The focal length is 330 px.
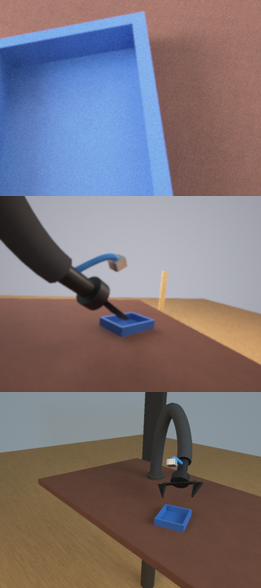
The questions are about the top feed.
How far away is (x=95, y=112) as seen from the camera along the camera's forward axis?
0.19 meters

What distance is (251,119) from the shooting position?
0.18 metres

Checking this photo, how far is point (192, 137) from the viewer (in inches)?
7.05

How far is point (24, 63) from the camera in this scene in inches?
8.32

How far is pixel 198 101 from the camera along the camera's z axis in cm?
19.0

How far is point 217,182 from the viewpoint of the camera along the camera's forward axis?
166 mm

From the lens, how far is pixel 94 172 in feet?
0.56
